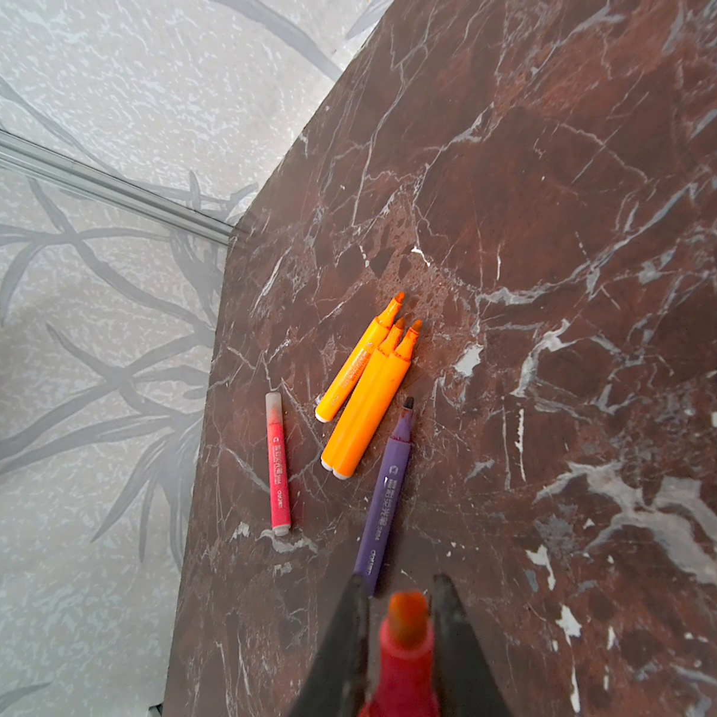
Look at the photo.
[request] To keep a tool well away from the pen cap at column 271, row 397, on which side of the purple pen at column 391, row 479 should it wait, right or left in the image?
[A] left
[B] right
[reply] [B]
[request] Sorting objects by depth in ascending order, with depth measured from the camera, which comes first, the purple pen at column 391, row 479 or the pen cap at column 271, row 397?
[A] the purple pen
[B] the pen cap
[reply] [A]
[request] Counting sideways only, which of the pen cap at column 271, row 397 or the purple pen at column 391, row 479 sits farther from the right side of the frame?
[A] the purple pen
[B] the pen cap
[reply] [B]
[request] Towing the purple pen at column 391, row 479 and the pen cap at column 271, row 397 away from the lens together, is the purple pen at column 391, row 479 the trailing one?
[A] yes
[B] no
[reply] [A]
